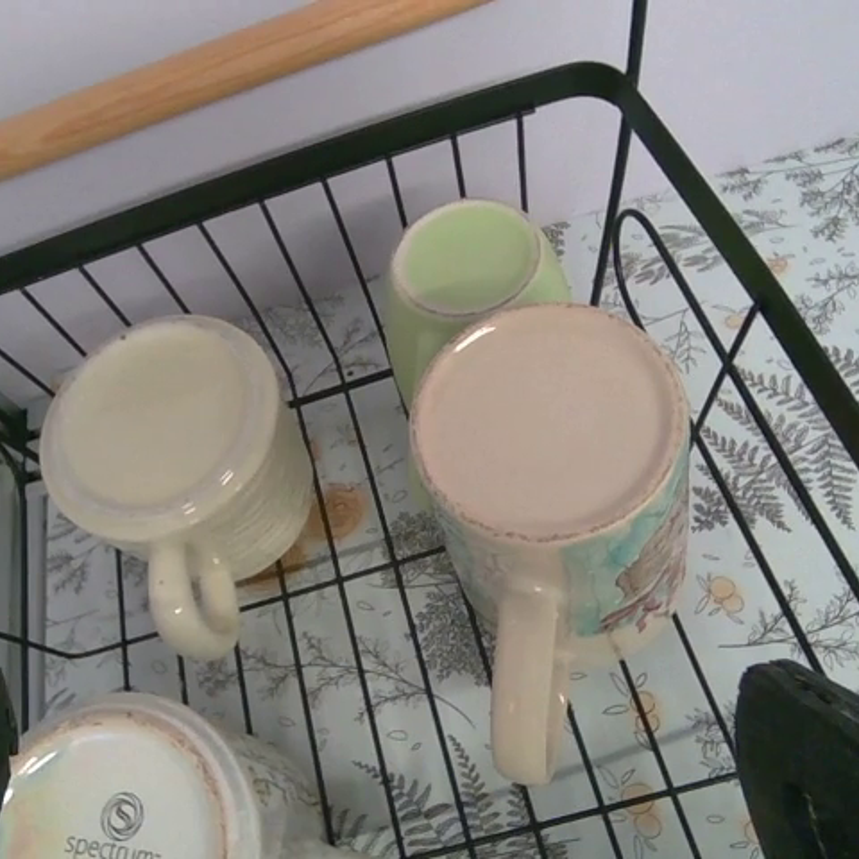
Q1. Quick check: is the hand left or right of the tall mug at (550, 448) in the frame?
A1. left

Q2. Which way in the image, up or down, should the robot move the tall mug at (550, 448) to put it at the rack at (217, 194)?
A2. up

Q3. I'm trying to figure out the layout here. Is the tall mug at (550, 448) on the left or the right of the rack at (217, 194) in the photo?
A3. right

